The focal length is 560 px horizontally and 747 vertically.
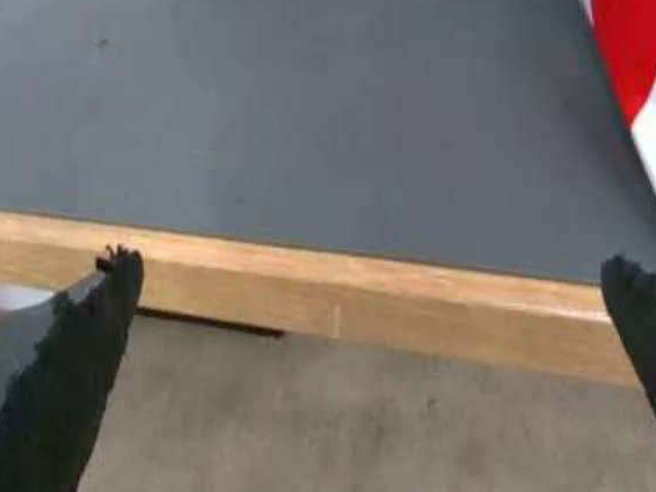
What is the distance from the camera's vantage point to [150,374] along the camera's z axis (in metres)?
1.21

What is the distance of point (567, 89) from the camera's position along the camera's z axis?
30.8cm

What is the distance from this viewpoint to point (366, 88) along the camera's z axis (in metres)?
0.33

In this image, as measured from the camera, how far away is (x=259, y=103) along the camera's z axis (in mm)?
326

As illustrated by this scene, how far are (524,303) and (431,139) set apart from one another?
89mm

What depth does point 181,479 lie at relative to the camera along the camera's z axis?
1.04 metres

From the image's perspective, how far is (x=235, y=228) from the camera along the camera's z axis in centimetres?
26.2

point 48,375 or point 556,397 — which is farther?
point 556,397

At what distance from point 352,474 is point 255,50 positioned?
783mm

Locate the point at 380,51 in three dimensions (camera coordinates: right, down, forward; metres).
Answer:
(0.032, -0.088, 0.351)

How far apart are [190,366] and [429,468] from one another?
0.53 m

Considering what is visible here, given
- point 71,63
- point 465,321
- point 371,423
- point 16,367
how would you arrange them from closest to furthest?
point 16,367
point 465,321
point 71,63
point 371,423

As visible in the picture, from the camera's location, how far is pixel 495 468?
1.02m

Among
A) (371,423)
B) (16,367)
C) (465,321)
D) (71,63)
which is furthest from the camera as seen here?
(371,423)

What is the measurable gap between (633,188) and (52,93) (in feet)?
1.07

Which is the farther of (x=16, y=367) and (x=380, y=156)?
(x=380, y=156)

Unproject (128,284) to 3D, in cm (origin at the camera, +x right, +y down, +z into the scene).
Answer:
(-4.2, 0.6, 12.0)

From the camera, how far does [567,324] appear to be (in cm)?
22.5

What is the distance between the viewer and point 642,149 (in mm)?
227

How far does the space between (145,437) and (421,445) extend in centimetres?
53.3

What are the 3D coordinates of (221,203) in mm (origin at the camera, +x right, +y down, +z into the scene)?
(-51, -15, 274)

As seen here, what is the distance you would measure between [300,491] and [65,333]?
3.185 ft

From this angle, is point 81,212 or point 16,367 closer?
point 16,367
